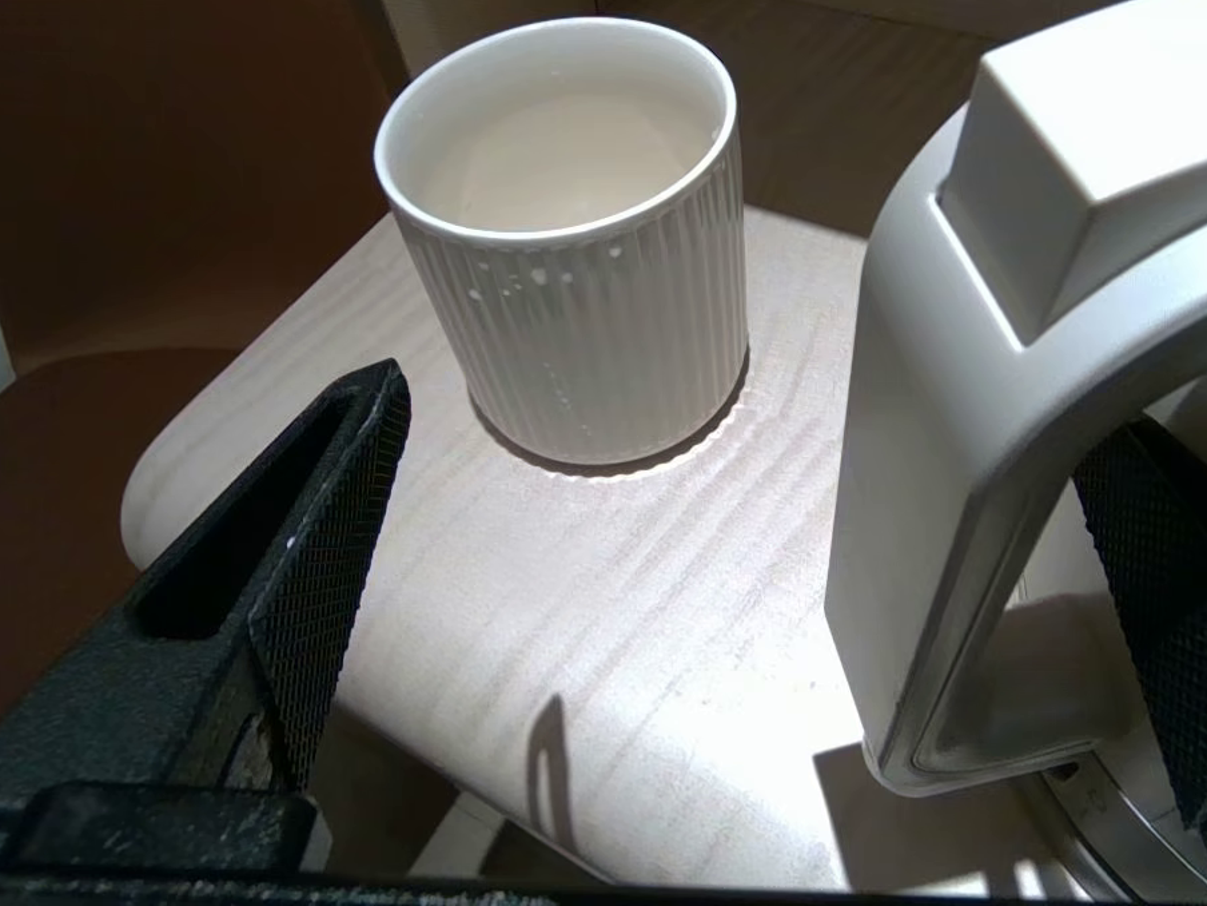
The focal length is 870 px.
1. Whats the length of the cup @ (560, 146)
5.4 inches.
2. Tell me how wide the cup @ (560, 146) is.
3.6 inches.
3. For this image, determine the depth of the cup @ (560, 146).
11.0 inches.
